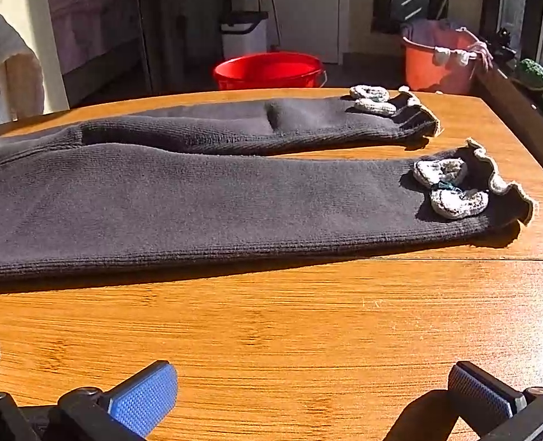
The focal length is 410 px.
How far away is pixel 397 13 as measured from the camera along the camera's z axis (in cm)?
221.8

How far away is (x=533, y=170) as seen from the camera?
0.28 meters

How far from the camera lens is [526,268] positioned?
7.62 inches

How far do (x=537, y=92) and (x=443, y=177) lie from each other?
1554 millimetres

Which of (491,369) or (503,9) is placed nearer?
(491,369)

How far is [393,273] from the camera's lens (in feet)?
0.65

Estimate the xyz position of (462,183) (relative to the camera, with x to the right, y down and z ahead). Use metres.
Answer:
(0.118, -0.025, 0.241)

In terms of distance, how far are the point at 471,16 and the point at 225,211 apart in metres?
2.55

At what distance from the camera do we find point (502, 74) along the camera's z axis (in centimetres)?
163.9

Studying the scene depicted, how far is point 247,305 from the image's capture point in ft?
0.62

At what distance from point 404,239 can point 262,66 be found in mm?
1334

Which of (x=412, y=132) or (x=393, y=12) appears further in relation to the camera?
(x=393, y=12)

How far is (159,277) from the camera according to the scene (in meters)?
0.21

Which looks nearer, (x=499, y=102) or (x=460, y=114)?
(x=460, y=114)

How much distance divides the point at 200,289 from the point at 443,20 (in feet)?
7.87

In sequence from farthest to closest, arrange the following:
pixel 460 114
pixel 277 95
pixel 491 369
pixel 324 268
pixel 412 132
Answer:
pixel 277 95, pixel 460 114, pixel 412 132, pixel 324 268, pixel 491 369

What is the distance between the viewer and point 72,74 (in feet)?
6.06

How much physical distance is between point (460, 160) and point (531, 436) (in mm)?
216

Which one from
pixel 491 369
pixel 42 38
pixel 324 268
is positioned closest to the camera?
pixel 491 369

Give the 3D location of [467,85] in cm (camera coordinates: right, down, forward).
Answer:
(92.3, -67.7, 179.6)

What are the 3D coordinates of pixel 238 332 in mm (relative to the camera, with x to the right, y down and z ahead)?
(-15, 48, 176)

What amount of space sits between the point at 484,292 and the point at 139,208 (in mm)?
202

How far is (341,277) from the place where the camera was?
199 millimetres
